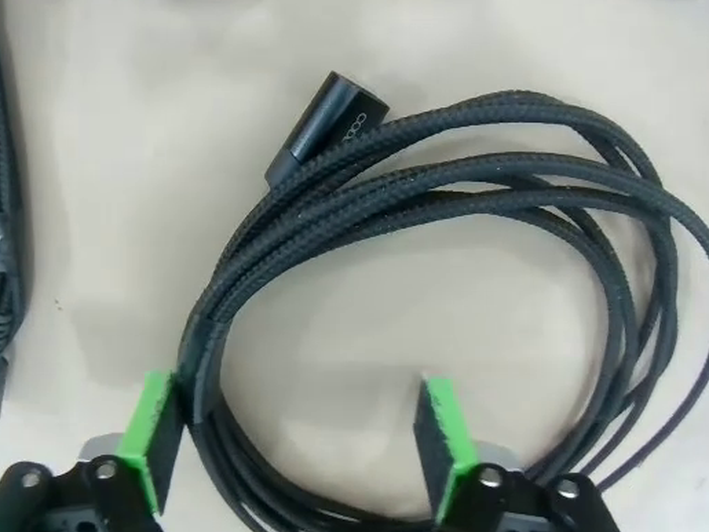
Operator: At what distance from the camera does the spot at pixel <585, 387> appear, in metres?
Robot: 0.158 m
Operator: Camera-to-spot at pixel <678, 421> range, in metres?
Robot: 0.170 m
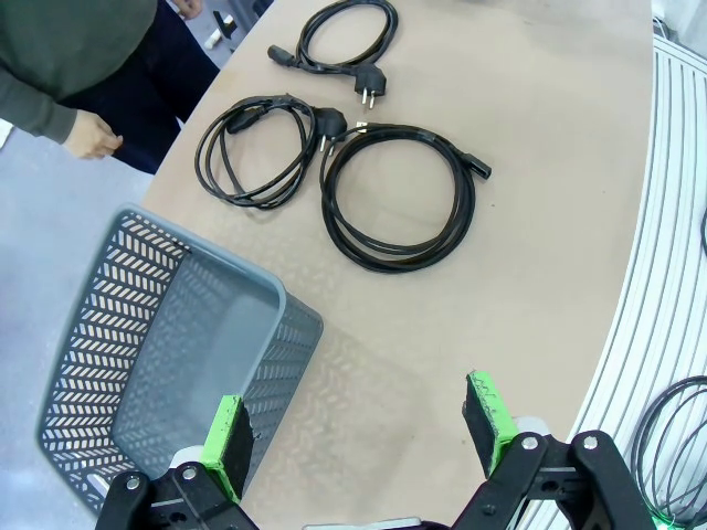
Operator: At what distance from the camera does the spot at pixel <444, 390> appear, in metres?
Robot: 0.365 m
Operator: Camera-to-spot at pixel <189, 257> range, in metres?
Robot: 0.457 m
